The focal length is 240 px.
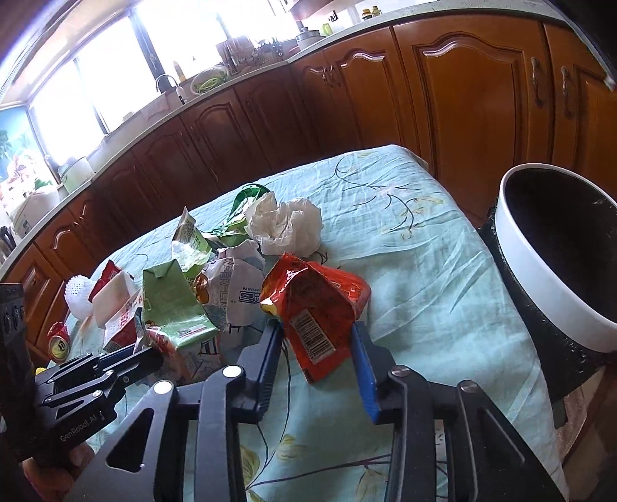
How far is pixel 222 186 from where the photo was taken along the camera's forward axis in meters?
1.36

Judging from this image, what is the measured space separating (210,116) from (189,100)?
455mm

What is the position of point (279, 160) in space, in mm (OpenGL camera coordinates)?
(-218, 673, -1416)

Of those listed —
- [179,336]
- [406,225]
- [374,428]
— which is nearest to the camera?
[374,428]

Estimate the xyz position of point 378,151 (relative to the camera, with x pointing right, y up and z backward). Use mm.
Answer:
(95, 164, -308)

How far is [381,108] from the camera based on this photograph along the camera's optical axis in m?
0.72

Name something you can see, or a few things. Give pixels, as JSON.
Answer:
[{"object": "white-rimmed bin", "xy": [540, 278]}]

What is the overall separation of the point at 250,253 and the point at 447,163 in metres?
0.72

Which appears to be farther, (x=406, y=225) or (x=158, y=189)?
(x=158, y=189)

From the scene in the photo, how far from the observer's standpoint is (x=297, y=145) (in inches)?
55.11

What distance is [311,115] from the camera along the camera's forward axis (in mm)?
1261

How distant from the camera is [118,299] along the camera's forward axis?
23.1 cm

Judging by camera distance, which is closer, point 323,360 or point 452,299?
point 323,360

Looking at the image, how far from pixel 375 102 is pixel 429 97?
27.5 centimetres

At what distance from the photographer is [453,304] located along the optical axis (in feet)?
0.44

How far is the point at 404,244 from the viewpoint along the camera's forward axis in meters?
0.18

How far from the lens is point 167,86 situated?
3.784 feet

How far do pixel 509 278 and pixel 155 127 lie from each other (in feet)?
5.13
